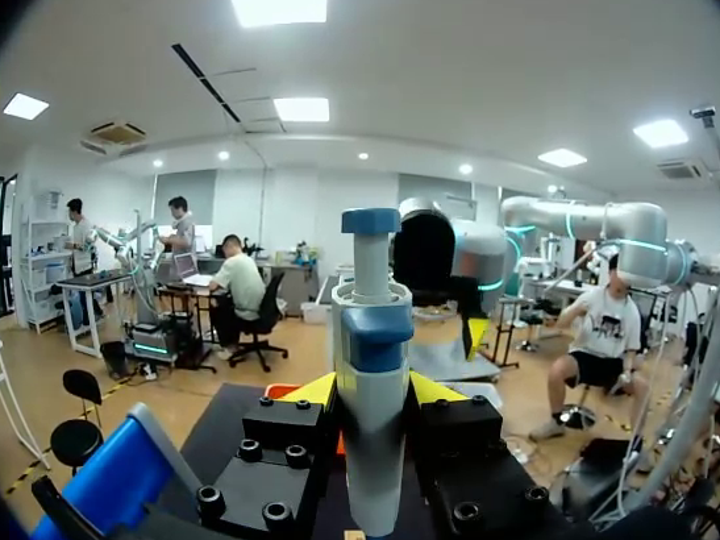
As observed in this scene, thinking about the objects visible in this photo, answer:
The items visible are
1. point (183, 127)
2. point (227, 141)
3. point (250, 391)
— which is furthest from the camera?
point (227, 141)

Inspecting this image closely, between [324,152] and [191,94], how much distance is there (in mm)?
2448

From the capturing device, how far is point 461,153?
3778mm

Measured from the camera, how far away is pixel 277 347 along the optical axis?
282.7 cm

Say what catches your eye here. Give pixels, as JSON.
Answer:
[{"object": "pipette", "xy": [370, 402]}]

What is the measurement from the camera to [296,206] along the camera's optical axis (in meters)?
5.127

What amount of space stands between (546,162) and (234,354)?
5.246 meters

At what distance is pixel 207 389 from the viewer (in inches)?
72.41

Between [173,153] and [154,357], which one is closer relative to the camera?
[154,357]

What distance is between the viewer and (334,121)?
3185mm

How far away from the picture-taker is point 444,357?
2517 millimetres

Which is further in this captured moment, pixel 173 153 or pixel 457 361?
pixel 173 153

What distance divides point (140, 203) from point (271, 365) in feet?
16.630

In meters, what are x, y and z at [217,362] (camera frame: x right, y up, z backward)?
(-1.347, -0.872, -2.297)

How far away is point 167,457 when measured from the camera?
172 mm

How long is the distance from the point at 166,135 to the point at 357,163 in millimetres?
3331

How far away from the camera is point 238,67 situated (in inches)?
69.56

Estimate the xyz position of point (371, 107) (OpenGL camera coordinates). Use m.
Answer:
(0.118, 1.814, -2.743)
